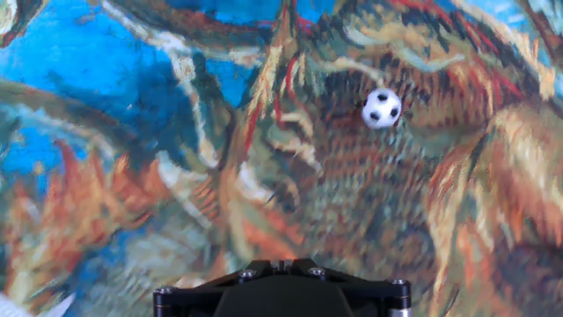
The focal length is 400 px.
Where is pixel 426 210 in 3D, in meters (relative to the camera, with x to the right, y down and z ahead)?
(0.145, 0.047, 0.407)

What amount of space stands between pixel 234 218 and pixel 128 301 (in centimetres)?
13.7

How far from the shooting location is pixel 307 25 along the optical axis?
15.53 inches

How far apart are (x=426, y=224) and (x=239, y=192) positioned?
19.4cm

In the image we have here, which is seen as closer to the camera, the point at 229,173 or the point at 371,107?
the point at 371,107

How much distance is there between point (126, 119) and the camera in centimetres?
39.8

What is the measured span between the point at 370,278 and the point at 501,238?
14.0 cm

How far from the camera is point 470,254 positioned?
1.345ft

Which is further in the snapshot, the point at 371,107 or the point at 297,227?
the point at 297,227

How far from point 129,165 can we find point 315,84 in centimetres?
20.3

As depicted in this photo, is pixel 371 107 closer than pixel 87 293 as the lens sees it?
Yes

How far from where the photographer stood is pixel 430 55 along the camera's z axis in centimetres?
39.6

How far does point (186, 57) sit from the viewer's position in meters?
0.396

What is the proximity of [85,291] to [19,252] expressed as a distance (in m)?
0.078

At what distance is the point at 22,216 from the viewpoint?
40.2 centimetres

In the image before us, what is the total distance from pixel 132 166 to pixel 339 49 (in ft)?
0.784

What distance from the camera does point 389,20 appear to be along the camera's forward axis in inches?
15.56

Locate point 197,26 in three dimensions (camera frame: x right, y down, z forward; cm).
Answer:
(-8.6, -13.6, 39.4)

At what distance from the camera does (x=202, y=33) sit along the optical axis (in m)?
0.394

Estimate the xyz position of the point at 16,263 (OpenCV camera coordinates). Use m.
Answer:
(-0.274, 0.101, 0.405)

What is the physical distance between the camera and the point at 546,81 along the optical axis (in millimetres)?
400
